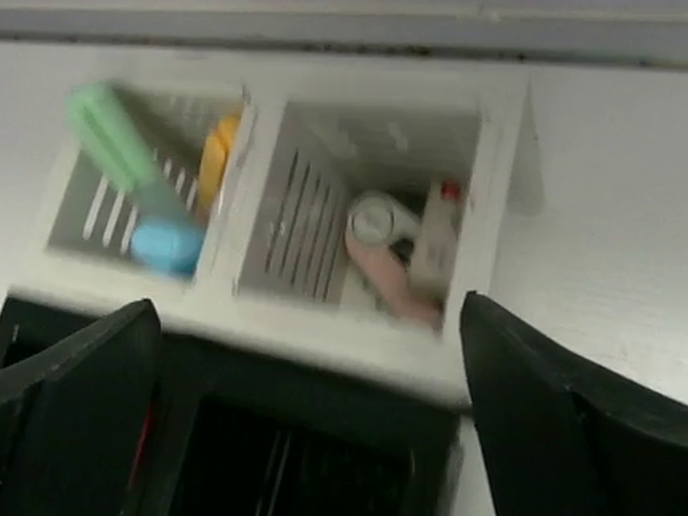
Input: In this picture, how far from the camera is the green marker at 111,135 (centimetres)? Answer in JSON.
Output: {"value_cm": 24.9}
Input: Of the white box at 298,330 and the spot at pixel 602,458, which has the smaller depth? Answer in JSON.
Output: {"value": "spot at pixel 602,458"}
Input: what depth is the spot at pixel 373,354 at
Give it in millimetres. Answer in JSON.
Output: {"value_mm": 200}
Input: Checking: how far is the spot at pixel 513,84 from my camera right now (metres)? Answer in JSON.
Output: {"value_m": 0.208}
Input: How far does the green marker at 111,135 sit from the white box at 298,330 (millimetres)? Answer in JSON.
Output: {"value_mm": 112}
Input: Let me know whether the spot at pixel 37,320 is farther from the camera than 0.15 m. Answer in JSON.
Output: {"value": true}
